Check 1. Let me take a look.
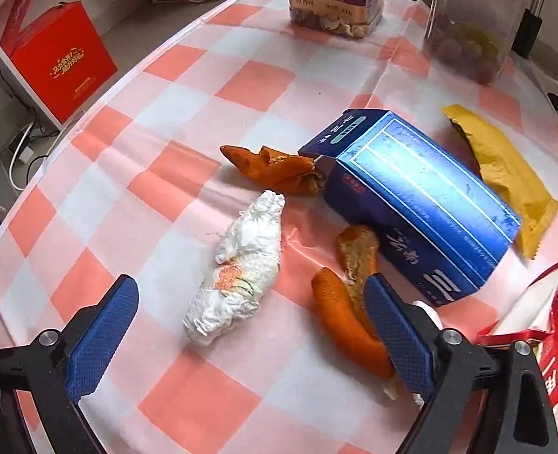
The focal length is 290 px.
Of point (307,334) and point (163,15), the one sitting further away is point (163,15).
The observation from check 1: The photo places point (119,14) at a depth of 34.1 inches.
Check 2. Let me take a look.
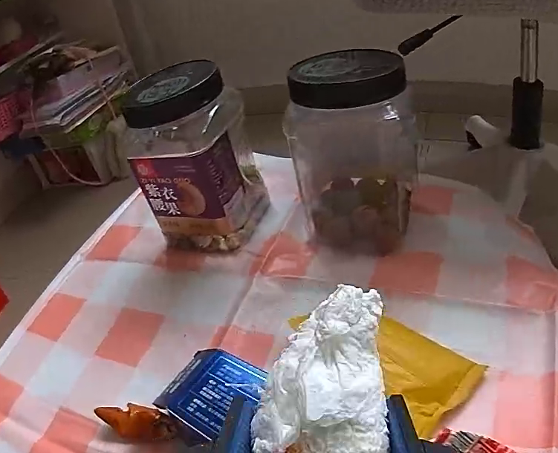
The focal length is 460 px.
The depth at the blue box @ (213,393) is 10.7 inches.
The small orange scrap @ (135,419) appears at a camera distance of 11.3 inches.
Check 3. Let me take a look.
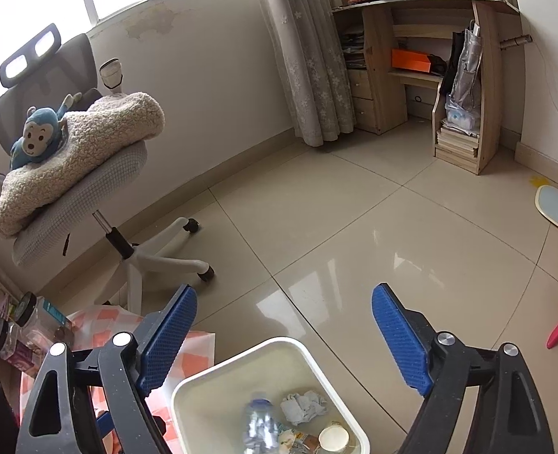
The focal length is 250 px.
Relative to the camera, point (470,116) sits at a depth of 27.5 inches.
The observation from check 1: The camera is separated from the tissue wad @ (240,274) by 5.6 inches.
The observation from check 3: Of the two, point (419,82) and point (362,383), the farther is point (419,82).
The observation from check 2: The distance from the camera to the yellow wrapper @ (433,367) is 11.0 inches.
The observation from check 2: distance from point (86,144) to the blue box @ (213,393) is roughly 43.8 inches
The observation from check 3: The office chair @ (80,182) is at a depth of 16.9 inches.
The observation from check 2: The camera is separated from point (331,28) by 45.4 inches.
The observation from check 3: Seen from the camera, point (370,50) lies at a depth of 37.7 inches.
